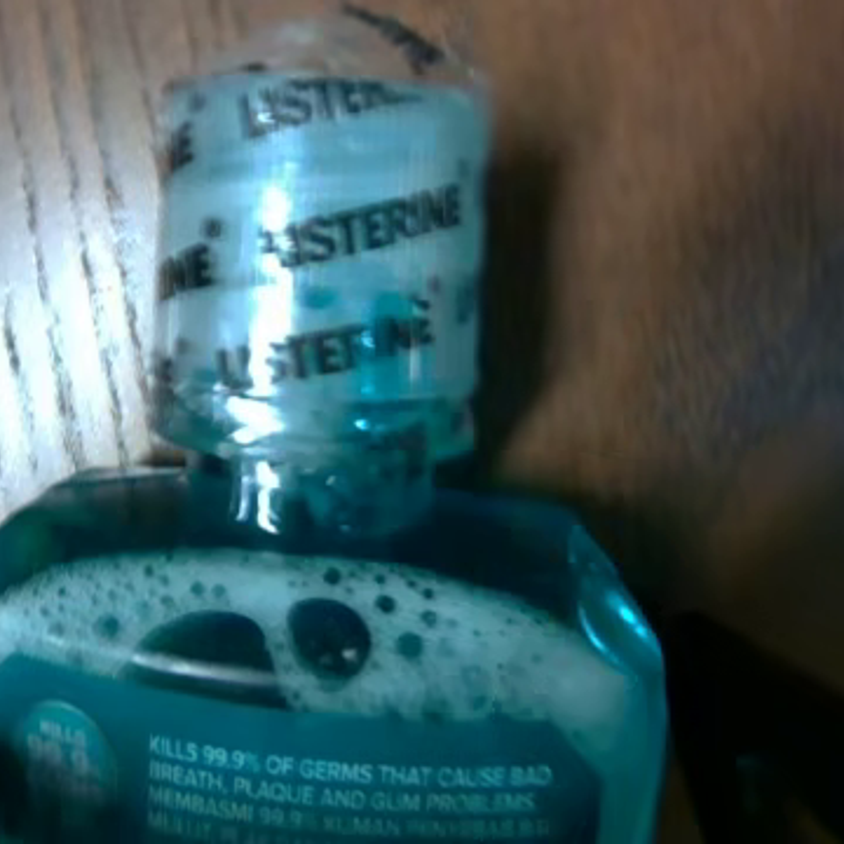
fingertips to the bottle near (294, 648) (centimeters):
3.6
